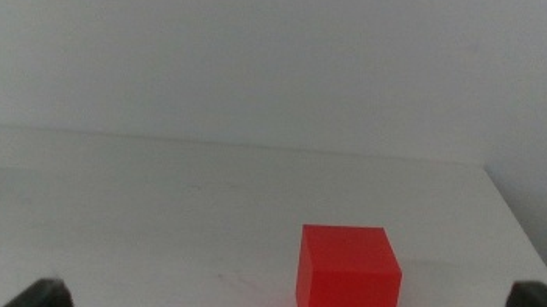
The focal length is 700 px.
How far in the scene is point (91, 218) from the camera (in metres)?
0.505

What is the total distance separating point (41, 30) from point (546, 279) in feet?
1.536

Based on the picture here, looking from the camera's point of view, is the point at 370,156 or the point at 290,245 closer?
the point at 290,245

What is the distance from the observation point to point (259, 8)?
623mm

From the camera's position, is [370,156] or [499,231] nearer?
[499,231]

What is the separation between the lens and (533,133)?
678mm

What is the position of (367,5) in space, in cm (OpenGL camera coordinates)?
(8.3, 13.1, -62.3)

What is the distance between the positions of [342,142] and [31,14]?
310mm

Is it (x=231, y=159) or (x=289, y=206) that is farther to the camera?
(x=231, y=159)

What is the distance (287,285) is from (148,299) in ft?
0.300

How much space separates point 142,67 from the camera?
648 mm

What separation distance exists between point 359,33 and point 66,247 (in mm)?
320

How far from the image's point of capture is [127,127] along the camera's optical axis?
26.56 inches

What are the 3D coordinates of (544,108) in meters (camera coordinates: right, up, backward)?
(0.253, 0.042, -0.667)

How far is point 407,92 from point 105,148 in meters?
0.281

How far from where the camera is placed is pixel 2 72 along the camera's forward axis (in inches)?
25.59

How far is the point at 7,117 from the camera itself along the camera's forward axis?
671 millimetres

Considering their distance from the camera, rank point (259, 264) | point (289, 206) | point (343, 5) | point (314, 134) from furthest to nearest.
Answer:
point (314, 134) → point (343, 5) → point (289, 206) → point (259, 264)

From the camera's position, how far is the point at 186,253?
481 mm

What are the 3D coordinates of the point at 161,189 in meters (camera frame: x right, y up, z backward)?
(-0.090, -0.029, -0.562)

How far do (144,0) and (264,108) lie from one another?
0.486 feet

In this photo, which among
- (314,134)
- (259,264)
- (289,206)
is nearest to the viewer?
(259,264)

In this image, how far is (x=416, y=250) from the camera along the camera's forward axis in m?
0.526
